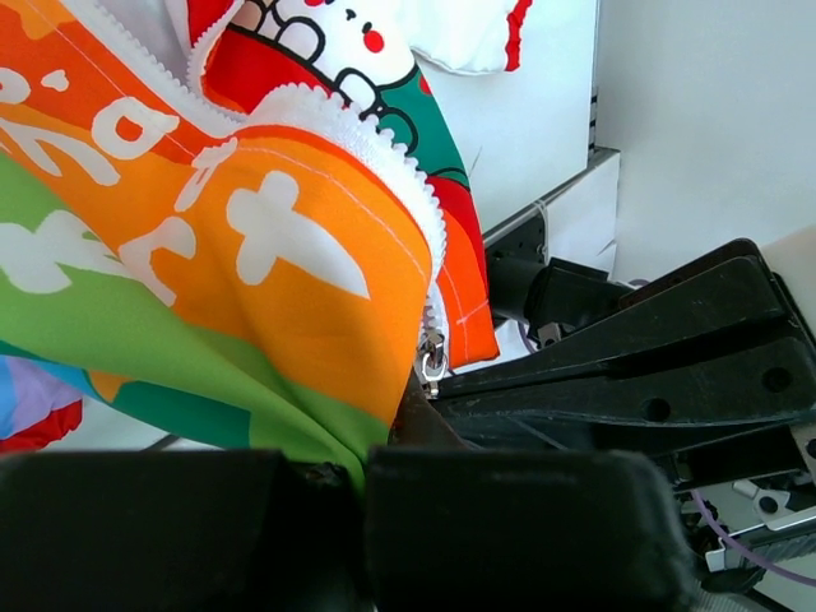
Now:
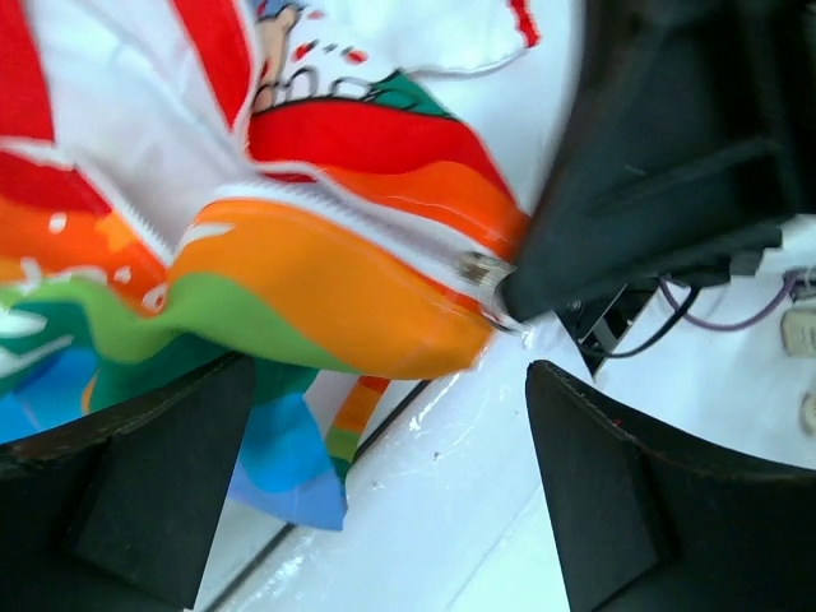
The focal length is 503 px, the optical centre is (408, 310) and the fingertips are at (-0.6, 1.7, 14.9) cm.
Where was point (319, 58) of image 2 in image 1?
[336, 19]
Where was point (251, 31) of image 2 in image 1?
out of view
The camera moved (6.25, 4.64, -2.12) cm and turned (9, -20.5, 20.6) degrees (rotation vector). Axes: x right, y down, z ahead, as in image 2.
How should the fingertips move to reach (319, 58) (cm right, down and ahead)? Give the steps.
Same point in image 1: (336, 19)
Lens distortion: small
With the camera's turn undone = (336, 19) rotated by (-9, 20.5, -20.6) degrees = (436, 128)
Disparity in x = 436 − 319 = 117 px
Pixels from centre = 436 − 408 = 28 px
Depth = (focal length × move right − pixels from centre × move ahead) / disparity = (503 × 6.25 − 28 × (-2.12)) / 117 = (3143.75 − (-59.36)) / 117 = 3203.11 / 117 = 27.4 cm
Right of the camera ≈ -4.9 cm
Down from the camera ≈ -13.9 cm
From the fingertips = (right, down, depth) − fingertips = (-4.9, -13.9, 27.4) − (-0.6, 1.7, 14.9) = (-4.3, -15.6, 12.5) cm
Between the fingers? no
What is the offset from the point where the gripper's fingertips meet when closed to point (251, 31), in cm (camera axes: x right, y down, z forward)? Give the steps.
Same point in image 1: out of view, so can't triangulate
Estimated depth ≈ 30.9 cm
Right of the camera ≈ -9.7 cm
Down from the camera ≈ -17.4 cm
From the fingertips = (right, down, depth) − fingertips = (-9.7, -17.4, 30.9) − (-0.6, 1.7, 14.9) = (-9.1, -19.1, 16.0) cm
Between the fingers? no
